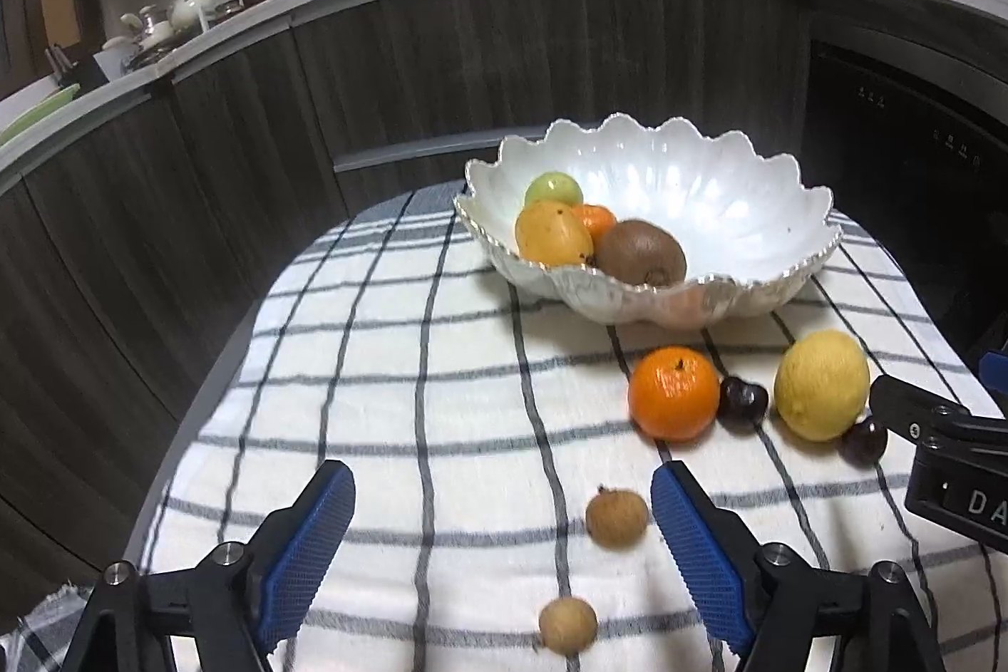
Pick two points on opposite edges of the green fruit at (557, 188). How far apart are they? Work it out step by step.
Physical size: about 4.4 cm
Edges: (524, 192), (579, 186)
Size in pixels = sqrt((579 - 524)^2 + (192 - 186)^2) = 55 px
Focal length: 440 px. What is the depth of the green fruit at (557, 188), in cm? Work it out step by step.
Distance from the camera = focal length * physical size / size in pixels = 440 * 4.4 / 55 = 35.2 cm
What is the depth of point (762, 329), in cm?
25.7
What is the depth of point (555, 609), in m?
0.142
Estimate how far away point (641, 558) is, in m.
0.168
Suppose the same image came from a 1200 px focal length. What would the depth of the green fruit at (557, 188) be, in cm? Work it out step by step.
Distance from the camera = focal length * physical size / size in pixels = 1200 * 4.4 / 55 = 96.0 cm
